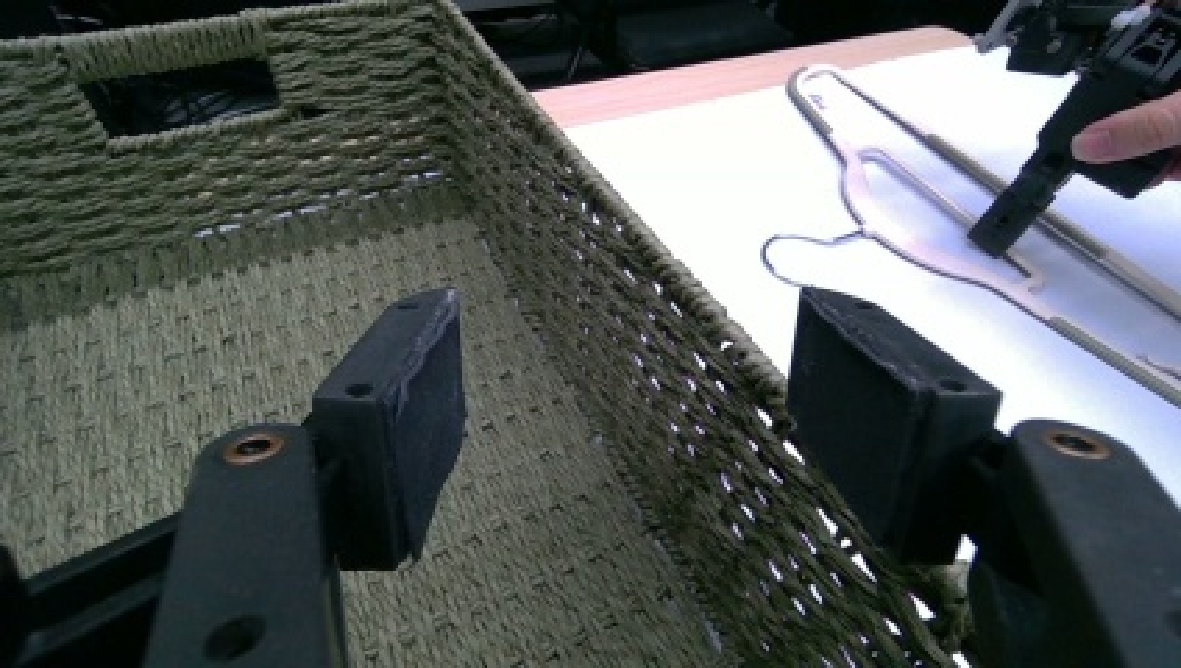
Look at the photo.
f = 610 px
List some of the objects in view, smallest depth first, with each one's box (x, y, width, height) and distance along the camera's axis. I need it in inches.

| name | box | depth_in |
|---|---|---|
| green woven basket | [0, 0, 964, 665] | 9.9 |
| clothes hanger | [760, 67, 421, 339] | 15.7 |

